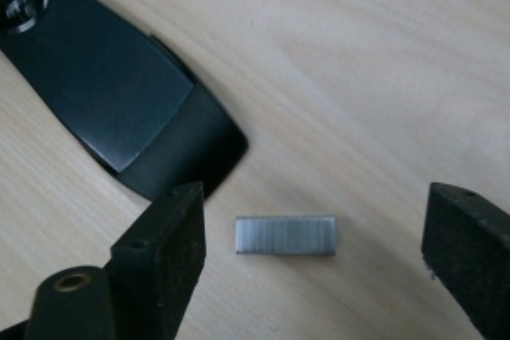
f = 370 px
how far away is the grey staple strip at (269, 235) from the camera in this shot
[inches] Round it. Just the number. 5
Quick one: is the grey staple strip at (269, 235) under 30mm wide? yes
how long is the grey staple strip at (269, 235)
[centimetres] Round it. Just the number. 3
